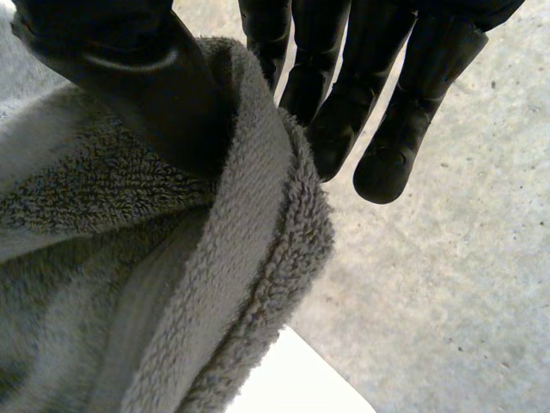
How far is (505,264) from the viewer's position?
1.918ft

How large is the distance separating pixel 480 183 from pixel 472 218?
62mm

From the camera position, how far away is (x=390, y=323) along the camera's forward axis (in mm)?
656

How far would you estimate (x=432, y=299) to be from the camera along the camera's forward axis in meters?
0.628

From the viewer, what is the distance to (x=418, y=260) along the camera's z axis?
2.069ft

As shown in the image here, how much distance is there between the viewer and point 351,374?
0.690 metres

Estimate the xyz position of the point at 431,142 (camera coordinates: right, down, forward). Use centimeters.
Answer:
(28.8, -11.0, 60.8)

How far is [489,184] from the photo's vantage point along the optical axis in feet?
1.917

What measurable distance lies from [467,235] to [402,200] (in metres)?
0.125

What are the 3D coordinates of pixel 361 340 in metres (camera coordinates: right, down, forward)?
(0.180, 0.274, 0.678)

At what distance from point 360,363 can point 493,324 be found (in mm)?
256

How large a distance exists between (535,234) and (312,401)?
480mm

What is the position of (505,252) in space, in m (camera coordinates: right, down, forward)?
(0.406, 0.085, 0.583)

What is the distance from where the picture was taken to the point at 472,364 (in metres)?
0.615

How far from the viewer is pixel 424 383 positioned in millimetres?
645

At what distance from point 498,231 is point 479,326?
175 mm

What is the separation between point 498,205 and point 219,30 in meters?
0.657

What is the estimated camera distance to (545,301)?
56.9 centimetres
